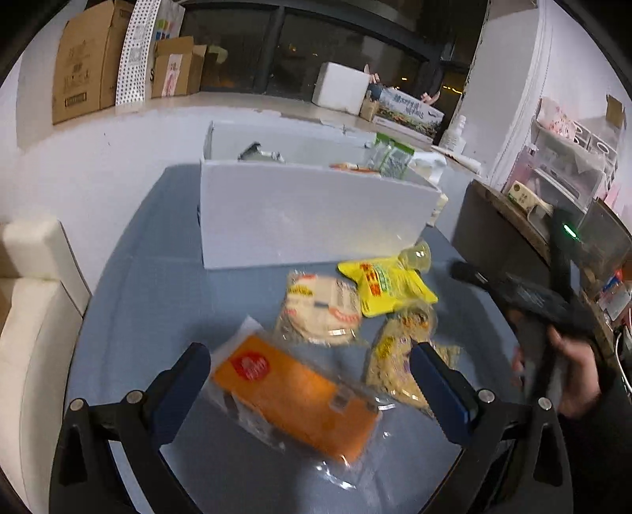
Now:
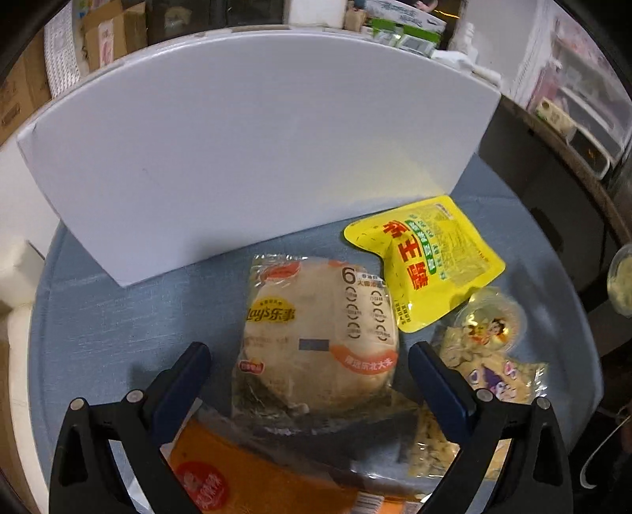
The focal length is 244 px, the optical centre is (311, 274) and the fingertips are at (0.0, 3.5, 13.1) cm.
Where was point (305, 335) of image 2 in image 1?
[317, 301]
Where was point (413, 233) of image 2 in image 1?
[375, 270]
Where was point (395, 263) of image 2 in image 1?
[363, 282]
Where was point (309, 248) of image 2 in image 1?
[319, 271]
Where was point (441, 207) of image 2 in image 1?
[397, 262]
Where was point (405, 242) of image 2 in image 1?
[369, 273]
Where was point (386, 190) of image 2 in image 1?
[364, 248]
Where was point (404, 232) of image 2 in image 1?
[370, 269]
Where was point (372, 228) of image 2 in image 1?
[353, 266]
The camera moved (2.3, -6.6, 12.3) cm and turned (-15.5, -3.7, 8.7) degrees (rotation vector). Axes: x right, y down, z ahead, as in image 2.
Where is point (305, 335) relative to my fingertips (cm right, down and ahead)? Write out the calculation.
Match in image 1: (317, 301)
Lens distortion: small
With the camera's turn undone = (317, 301) rotated by (15.5, 3.7, -8.7) degrees = (332, 232)
Parallax in y = 232 - 335 = -103 px
Pixels from centre = 232 - 274 = -42 px
Depth = (focal length * move down - pixels from centre * move ahead) / parallax = (244 * (-6.6) - (-42) * 12.3) / (-103) = (-1610.4 - (-516.6)) / (-103) = -1093.8 / (-103) = 10.6 cm
Right of the camera = (x - centre x) * depth / focal length = (305 - 311) * 10.6 / 244 = -0.3 cm
Down from the camera = (y - centre y) * depth / focal length = (335 - 274) * 10.6 / 244 = 2.6 cm
From the fingertips = (right, down, depth) - fingertips = (-0.3, 2.6, 10.6) - (0.0, 3.5, 13.1) = (-0.3, -0.9, -2.5) cm
Is that point where the fingertips would close? maybe
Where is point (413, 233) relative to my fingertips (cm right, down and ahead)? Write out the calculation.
Match in image 1: (375, 270)
Lens distortion: small
With the camera's turn undone = (375, 270) rotated by (15.5, 3.7, -8.7) degrees = (389, 190)
Parallax in y = 190 - 233 = -43 px
Pixels from centre = 190 - 274 = -84 px
Depth = (focal length * move down - pixels from centre * move ahead) / parallax = (244 * (-6.6) - (-84) * 12.3) / (-43) = (-1610.4 - (-1033.2)) / (-43) = -577.2 / (-43) = 13.4 cm
Right of the camera ~ 6.1 cm
Down from the camera ~ -2.4 cm
From the fingertips = (right, down, depth) - fingertips = (6.1, -2.4, 13.4) - (0.0, 3.5, 13.1) = (6.1, -5.9, 0.3) cm
Is that point where the fingertips would close? no
